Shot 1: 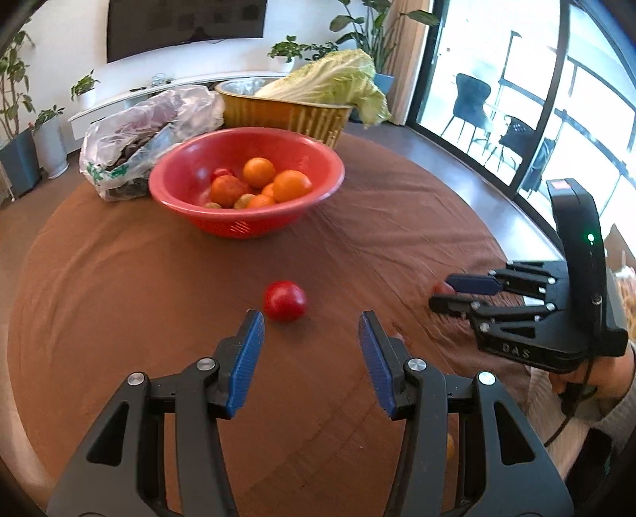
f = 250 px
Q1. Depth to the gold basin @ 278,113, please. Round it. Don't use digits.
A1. Twenty-nine centimetres.

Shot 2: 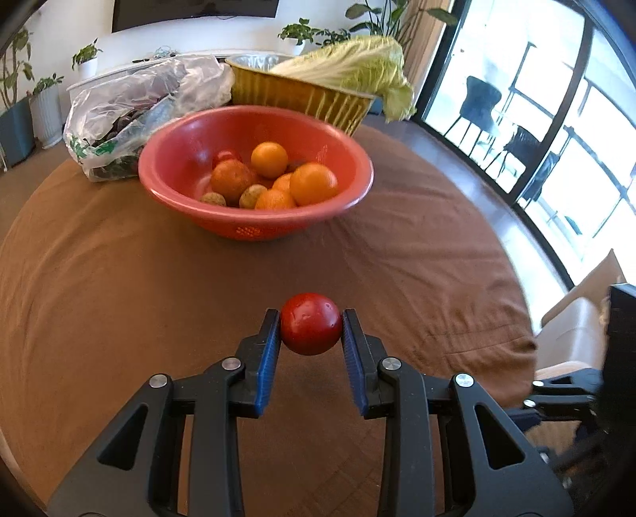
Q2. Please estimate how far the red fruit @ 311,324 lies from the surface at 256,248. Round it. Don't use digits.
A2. Ten centimetres.

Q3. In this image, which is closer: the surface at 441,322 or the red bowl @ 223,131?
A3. The surface at 441,322.

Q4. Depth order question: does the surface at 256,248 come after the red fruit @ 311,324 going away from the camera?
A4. Yes.

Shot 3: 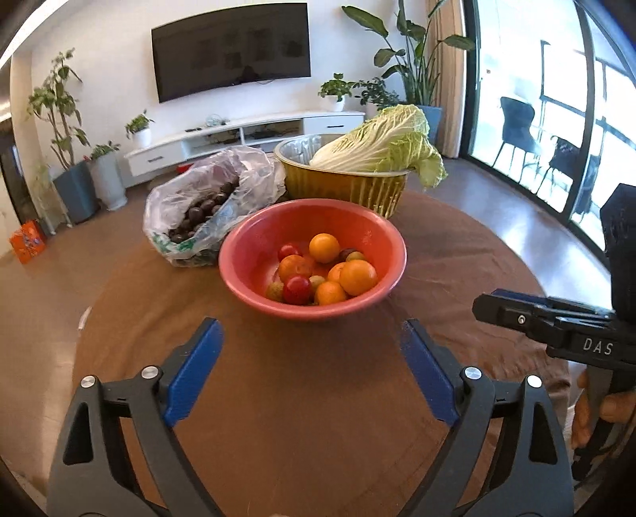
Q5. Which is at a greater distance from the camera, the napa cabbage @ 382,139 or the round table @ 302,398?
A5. The napa cabbage.

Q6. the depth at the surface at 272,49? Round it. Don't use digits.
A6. One hundred fifty centimetres.

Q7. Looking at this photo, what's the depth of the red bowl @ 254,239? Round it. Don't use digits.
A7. Thirty centimetres.

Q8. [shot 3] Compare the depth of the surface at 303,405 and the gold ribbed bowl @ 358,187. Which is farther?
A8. The gold ribbed bowl @ 358,187.

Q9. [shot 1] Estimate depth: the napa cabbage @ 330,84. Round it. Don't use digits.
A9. Twenty-nine centimetres.

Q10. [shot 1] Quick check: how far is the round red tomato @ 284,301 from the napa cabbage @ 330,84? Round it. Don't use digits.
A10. Thirty centimetres.

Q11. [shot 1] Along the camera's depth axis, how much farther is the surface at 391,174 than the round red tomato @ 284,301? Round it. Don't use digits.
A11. Twenty-one centimetres.

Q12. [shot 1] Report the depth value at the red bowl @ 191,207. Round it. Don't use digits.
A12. Seventeen centimetres.

